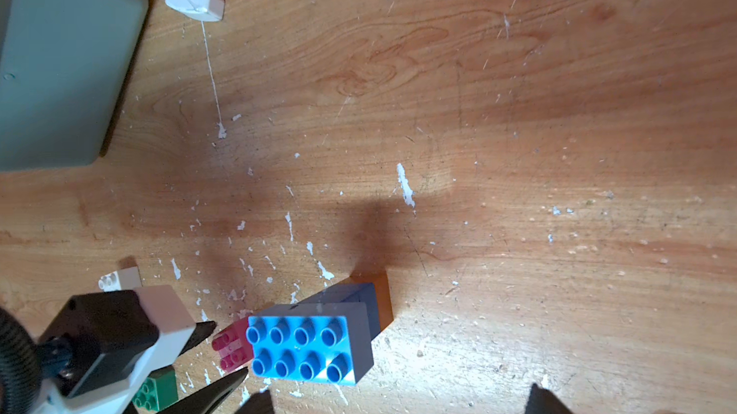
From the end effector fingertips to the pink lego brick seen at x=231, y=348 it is 209 millimetres.
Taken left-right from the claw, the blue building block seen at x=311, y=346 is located 45 millimetres to the left.
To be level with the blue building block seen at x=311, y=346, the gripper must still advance 59 millimetres.
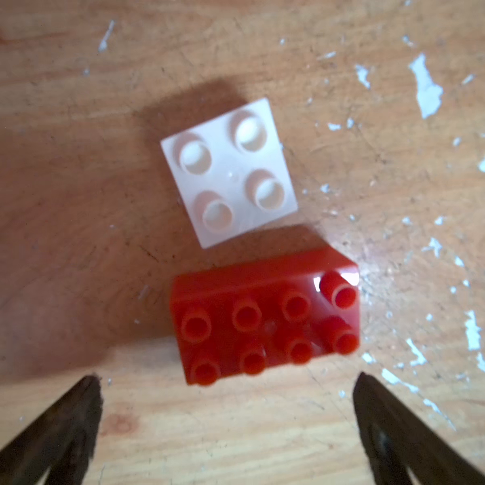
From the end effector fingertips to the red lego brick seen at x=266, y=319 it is 29 millimetres.
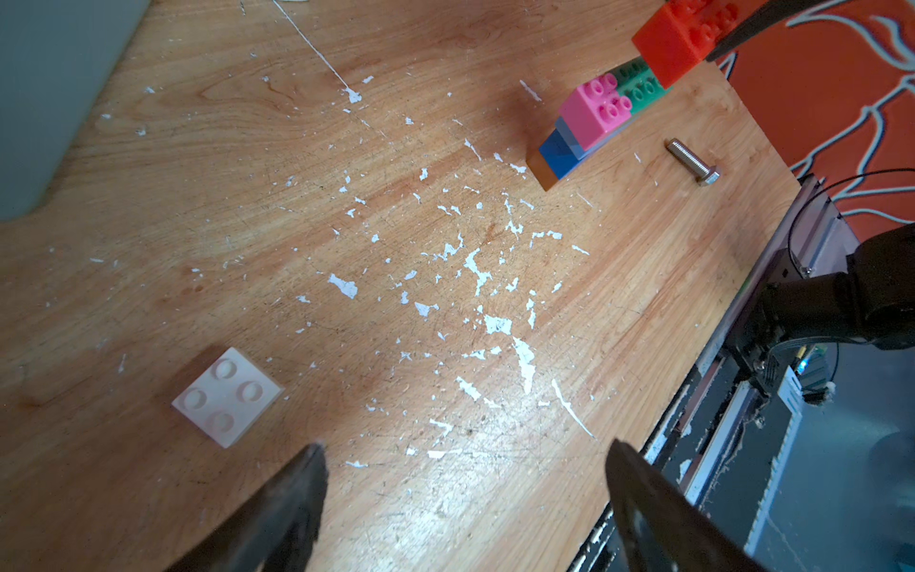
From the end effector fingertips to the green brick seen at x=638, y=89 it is 232 millimetres.
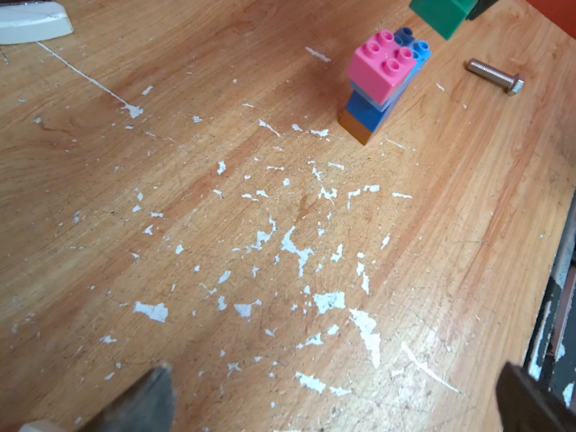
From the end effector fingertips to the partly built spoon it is 174 millimetres.
